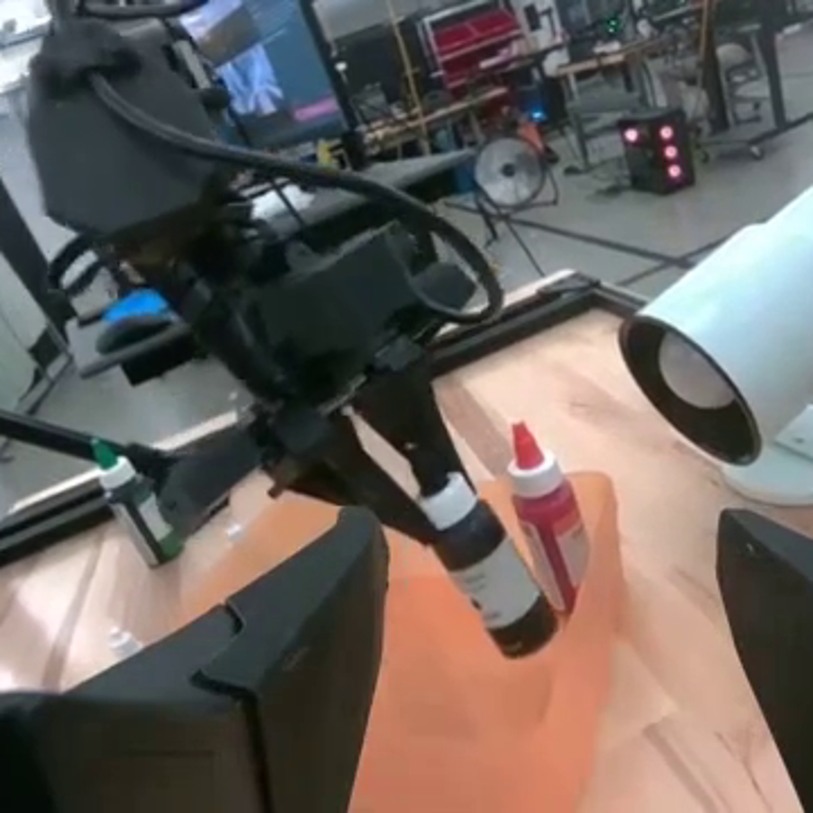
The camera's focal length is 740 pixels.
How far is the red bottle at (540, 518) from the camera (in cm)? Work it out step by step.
Actual size ≈ 3.2 cm
Opposite edges: (520, 525), (576, 507)
Size in the image = √((576 − 520)² + (525 − 507)²) = 59 px
Depth = focal length × actual size / size in the image = 740 × 3.2 / 59 = 40.1 cm
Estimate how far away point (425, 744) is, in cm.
37.4
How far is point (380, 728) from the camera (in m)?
0.393
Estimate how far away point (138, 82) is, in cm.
25.0
